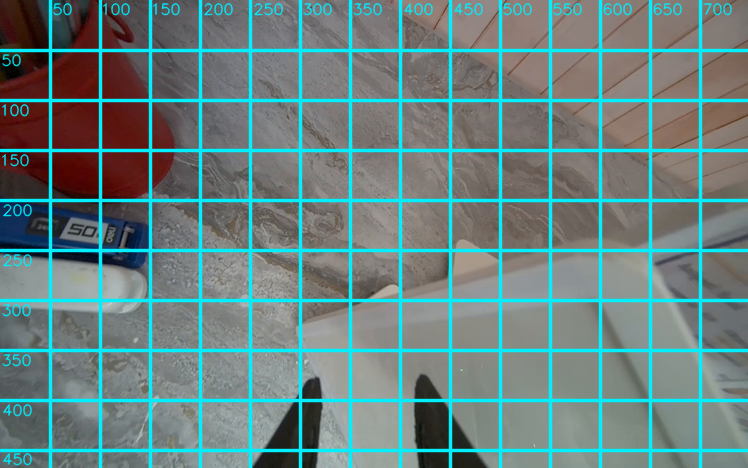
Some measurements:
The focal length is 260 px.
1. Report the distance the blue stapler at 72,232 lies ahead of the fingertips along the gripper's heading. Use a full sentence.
The remaining forward travel before the fingers are even with the blue stapler at 72,232 is 8.5 cm.
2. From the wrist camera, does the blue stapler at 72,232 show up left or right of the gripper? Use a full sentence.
Compared with the jaws, the blue stapler at 72,232 is off to the left.
